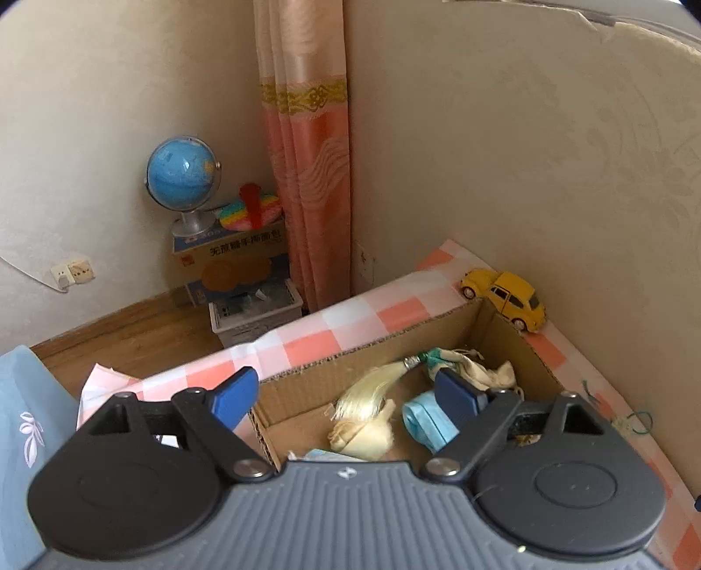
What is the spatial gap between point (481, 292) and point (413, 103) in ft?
1.057

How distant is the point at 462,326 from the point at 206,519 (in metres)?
0.287

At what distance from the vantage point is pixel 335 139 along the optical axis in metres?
0.653

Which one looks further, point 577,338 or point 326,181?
point 326,181

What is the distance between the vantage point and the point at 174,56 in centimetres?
65.3

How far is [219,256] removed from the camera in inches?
34.17

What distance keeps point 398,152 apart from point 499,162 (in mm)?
235

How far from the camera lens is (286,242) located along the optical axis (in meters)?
0.942

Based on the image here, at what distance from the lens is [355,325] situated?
0.361 meters

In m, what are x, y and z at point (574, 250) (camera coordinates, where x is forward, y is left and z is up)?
(0.297, -0.254, 0.049)

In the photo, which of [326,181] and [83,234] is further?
[83,234]

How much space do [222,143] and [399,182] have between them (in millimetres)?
641

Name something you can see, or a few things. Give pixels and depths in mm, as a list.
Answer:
- pale tassel [373, 386]: 272 mm

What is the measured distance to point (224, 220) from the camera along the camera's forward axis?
898 mm

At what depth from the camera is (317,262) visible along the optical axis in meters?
0.824

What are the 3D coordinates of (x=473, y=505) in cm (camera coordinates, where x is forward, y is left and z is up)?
(5.0, -2.4, -4.1)

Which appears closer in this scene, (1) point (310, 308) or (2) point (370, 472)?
(2) point (370, 472)

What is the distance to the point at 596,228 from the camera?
10.33 inches
